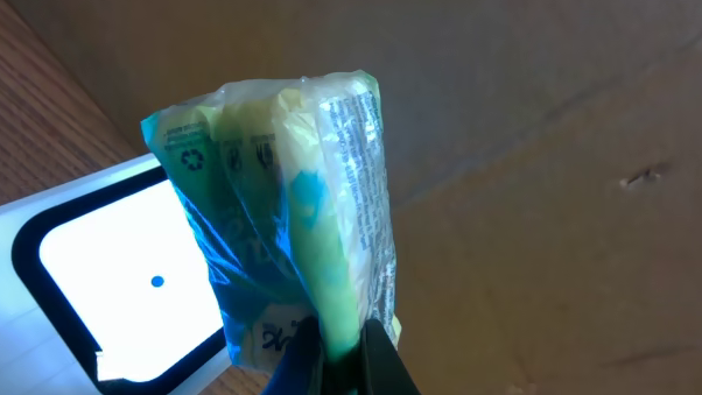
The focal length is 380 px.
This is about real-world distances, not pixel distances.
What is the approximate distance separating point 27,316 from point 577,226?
0.721 ft

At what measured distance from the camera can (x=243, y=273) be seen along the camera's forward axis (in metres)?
0.09

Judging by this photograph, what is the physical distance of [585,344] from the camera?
0.683 feet

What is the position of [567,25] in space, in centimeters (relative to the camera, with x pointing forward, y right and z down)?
(15.3, 8.8, -7.0)

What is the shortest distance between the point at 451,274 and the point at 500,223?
43 millimetres

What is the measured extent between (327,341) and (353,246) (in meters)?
0.02

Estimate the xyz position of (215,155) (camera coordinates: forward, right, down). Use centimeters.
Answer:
(7.6, -2.7, -0.8)

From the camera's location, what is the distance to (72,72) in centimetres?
23.3

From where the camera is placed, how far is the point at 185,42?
0.718 feet

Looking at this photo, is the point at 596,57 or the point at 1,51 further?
the point at 1,51

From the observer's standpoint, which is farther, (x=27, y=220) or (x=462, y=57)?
(x=462, y=57)

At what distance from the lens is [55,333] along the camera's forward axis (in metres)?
0.11

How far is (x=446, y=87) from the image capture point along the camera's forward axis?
0.587 ft

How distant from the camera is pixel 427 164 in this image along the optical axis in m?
0.20

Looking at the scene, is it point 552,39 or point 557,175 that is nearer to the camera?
point 552,39

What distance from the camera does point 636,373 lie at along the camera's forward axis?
0.676ft

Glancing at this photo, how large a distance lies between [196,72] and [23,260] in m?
0.14

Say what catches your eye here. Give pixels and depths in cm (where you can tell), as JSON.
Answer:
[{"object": "scanner", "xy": [99, 282], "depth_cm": 12.3}, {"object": "small green-and-blue film packet", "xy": [292, 203]}]
